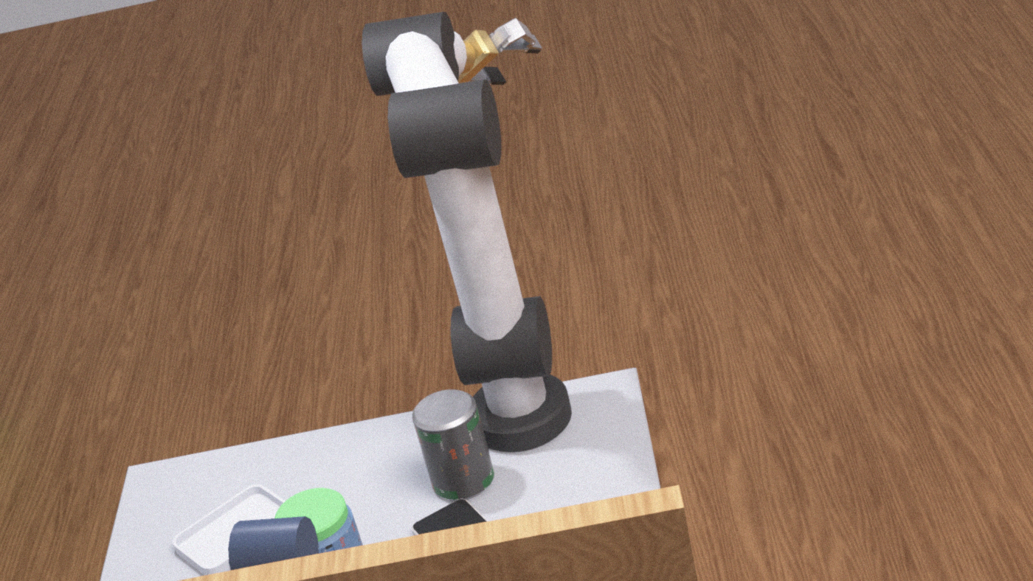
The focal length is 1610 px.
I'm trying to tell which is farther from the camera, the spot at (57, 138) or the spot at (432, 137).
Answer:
The spot at (57, 138).
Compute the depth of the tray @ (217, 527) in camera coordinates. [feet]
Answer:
Approximately 6.2 ft.
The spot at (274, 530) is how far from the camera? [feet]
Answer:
Approximately 4.6 ft.
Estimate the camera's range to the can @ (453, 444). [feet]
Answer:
Approximately 5.9 ft.
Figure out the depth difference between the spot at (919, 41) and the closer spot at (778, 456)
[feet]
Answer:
Approximately 4.5 ft.
